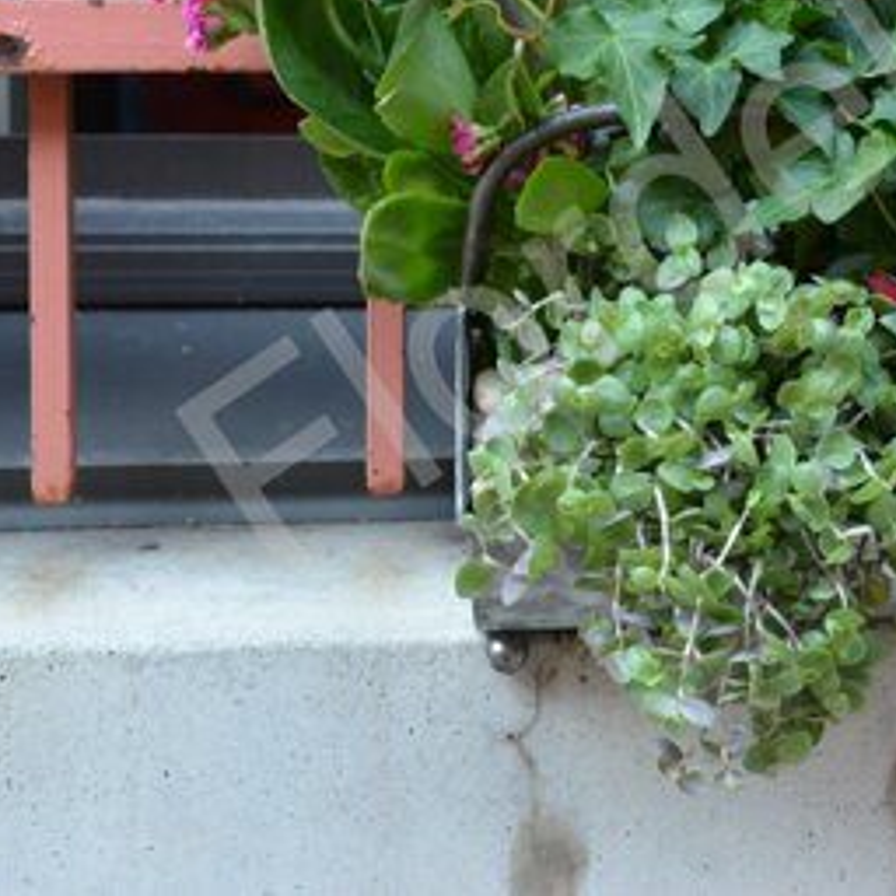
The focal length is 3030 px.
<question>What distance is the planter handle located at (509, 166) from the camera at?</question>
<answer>Estimated at 1.34 m.</answer>
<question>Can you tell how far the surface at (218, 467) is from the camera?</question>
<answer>Somewhere near 1.58 m.</answer>
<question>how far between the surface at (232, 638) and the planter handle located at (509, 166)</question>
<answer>Roughly 0.28 m in a straight line.</answer>
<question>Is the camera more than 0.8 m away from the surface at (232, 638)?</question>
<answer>yes</answer>
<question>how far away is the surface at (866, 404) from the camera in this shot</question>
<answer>Around 1.29 m.</answer>
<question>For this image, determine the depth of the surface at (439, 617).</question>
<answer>The surface at (439, 617) sits about 1.46 m away.</answer>
